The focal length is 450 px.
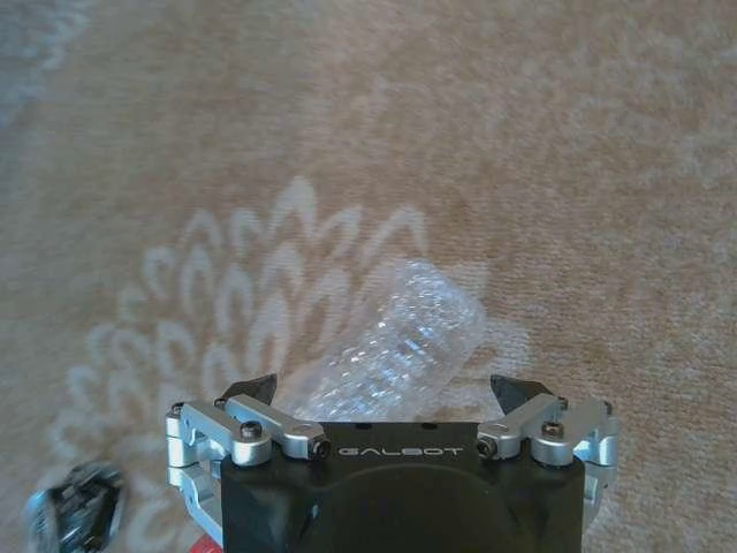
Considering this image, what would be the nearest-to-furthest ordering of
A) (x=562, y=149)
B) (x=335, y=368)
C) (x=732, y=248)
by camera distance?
(x=732, y=248), (x=562, y=149), (x=335, y=368)

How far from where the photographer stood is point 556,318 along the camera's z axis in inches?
9.86

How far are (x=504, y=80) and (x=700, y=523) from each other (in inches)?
10.47

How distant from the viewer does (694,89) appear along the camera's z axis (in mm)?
249

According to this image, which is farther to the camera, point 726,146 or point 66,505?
point 66,505

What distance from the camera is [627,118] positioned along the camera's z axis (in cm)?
25.8

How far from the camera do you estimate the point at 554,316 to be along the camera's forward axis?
25.1cm

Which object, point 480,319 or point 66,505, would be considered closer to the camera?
point 480,319

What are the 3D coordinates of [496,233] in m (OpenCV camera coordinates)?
(0.081, -0.028, 0.272)

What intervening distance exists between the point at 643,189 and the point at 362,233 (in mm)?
167

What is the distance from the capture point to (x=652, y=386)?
0.745 ft

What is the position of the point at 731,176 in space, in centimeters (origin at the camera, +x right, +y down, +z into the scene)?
(19.5, -5.5, 23.5)

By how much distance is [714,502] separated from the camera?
8.20 inches

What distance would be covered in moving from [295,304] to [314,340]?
0.096 feet

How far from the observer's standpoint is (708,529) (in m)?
0.21

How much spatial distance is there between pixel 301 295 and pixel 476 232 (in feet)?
0.41

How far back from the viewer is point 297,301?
0.31 meters

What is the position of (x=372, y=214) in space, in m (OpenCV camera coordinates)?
(0.006, -0.044, 0.304)

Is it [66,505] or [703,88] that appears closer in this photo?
[703,88]

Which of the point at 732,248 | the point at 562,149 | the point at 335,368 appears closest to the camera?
the point at 732,248

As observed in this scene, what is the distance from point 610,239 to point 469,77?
142 millimetres

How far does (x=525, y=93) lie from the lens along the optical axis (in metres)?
0.28

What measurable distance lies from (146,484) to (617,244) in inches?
13.86
